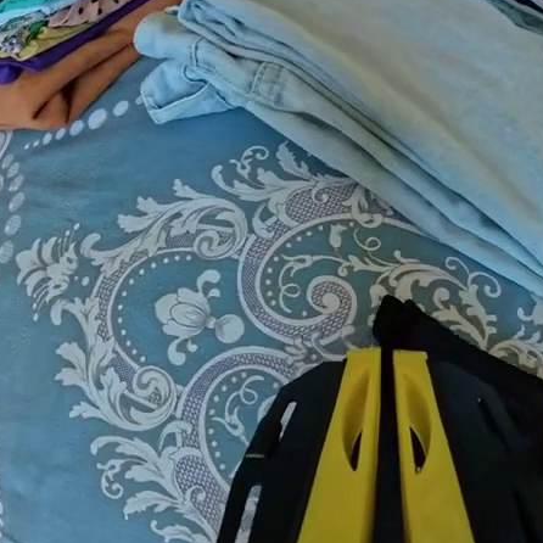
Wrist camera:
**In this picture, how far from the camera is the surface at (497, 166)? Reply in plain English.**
The surface at (497, 166) has a depth from the camera of 25.9 cm.

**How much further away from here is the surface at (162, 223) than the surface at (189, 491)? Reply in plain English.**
From the camera, the surface at (162, 223) is more distant than the surface at (189, 491) by 7.5 cm.

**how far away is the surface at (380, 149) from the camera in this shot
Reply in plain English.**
From where the picture was taken, the surface at (380, 149) is about 26.8 cm away.

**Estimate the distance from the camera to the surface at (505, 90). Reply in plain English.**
From the viewpoint of this photo, the surface at (505, 90) is 28.7 cm away.

